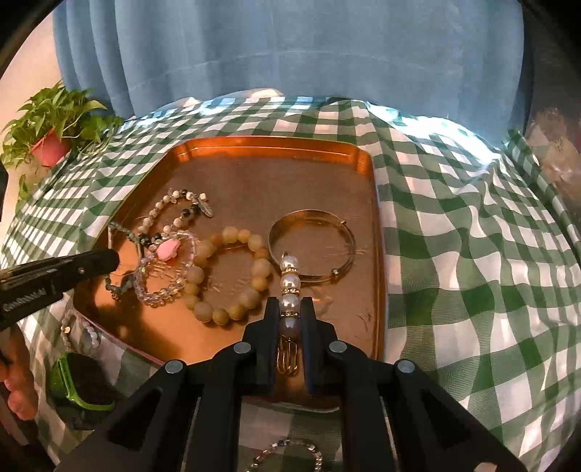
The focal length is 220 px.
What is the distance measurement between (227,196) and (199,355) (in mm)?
146

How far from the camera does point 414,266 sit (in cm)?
14.4

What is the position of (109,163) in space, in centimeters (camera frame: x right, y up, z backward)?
(-34.1, 15.8, -29.8)

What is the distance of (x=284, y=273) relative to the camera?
0.13 metres

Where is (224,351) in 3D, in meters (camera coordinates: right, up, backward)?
(-0.024, -0.039, -0.075)

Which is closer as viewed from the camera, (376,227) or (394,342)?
(394,342)

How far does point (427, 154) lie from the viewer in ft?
0.80

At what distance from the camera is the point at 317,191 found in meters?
0.20

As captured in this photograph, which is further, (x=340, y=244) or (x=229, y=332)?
(x=340, y=244)

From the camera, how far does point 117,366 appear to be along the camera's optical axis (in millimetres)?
104

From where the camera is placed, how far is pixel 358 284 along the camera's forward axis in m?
0.14

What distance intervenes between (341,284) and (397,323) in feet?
0.15

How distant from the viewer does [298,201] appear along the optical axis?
0.646ft

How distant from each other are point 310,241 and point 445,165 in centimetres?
23.7

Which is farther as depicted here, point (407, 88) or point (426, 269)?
point (407, 88)

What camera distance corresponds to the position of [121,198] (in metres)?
0.21

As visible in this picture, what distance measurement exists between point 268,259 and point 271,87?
0.42 m

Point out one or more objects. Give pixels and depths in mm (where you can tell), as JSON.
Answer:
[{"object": "pearl hair clip", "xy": [289, 281], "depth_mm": 125}, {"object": "cream bead bracelet", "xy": [232, 276]}, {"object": "blue curtain", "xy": [291, 47]}, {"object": "potted plant", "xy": [51, 123]}, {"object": "copper tray", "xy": [276, 145], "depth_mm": 248}, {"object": "gold bangle", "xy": [312, 251]}]
